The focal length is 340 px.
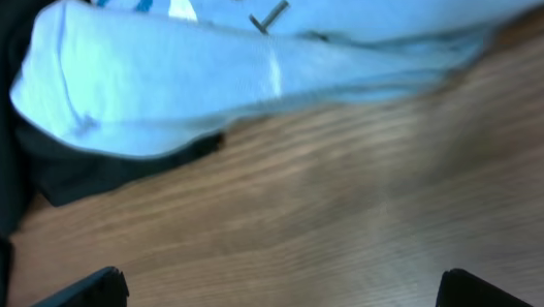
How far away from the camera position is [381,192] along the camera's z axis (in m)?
0.181

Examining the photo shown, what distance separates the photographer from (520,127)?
0.491ft

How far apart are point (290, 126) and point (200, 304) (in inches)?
6.06

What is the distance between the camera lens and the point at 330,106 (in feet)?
0.606

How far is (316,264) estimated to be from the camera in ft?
0.671

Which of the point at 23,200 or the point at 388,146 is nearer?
the point at 388,146

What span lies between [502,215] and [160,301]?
24.5cm

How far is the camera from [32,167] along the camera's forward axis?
0.918ft

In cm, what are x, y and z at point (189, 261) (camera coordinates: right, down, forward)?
(-6.1, 7.9, 24.6)

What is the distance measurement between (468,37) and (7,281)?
1.508ft

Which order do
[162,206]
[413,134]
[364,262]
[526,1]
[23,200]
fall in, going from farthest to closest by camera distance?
[23,200]
[162,206]
[364,262]
[413,134]
[526,1]

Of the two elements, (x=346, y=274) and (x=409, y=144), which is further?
(x=346, y=274)

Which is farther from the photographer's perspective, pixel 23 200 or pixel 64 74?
pixel 23 200

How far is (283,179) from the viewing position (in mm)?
204

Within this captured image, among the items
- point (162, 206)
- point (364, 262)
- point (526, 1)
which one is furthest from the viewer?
point (162, 206)

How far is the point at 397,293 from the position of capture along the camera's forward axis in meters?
0.186

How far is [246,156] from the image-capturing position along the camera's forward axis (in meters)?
0.211

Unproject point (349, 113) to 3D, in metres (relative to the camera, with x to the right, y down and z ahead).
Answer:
(0.042, -0.022, 0.181)

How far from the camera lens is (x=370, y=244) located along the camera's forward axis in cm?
18.8

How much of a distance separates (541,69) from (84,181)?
29.5 cm

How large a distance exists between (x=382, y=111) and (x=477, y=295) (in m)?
0.113

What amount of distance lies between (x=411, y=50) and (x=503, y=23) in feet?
0.132

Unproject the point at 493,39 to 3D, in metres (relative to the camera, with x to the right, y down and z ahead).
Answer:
(0.101, -0.051, 0.149)
